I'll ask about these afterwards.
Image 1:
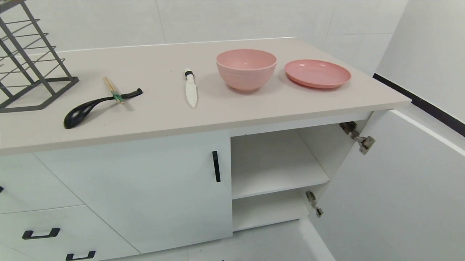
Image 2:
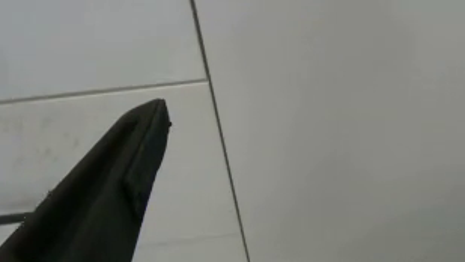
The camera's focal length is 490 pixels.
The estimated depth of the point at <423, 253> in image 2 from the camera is 59 centimeters.
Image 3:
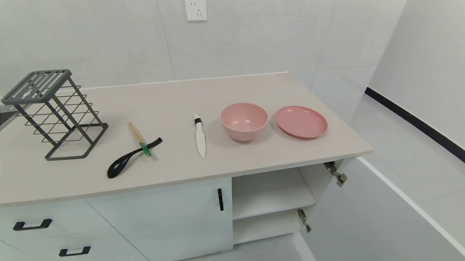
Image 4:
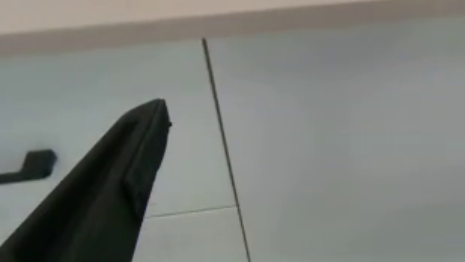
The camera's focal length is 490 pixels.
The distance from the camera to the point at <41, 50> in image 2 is 35 centimeters.
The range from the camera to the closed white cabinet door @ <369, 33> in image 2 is 34 centimeters.
